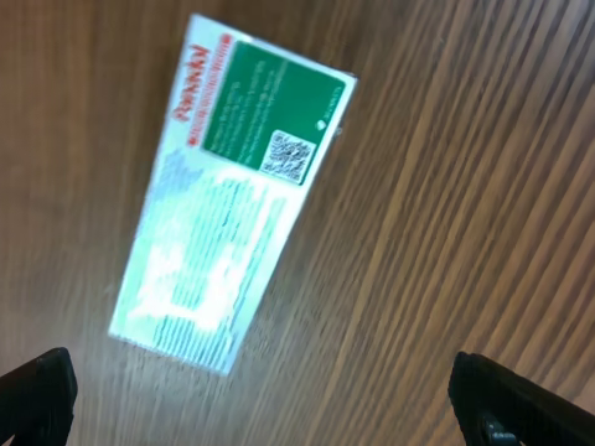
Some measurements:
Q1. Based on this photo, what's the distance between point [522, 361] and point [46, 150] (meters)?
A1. My estimate is 0.22 meters.

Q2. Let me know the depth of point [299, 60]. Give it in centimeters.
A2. Close to 14 centimeters.

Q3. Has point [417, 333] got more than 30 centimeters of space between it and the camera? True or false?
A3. false

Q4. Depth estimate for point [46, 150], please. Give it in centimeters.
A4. 16 centimeters, roughly.

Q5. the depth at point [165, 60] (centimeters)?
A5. That's 14 centimeters.

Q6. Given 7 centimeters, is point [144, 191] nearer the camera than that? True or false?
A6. false

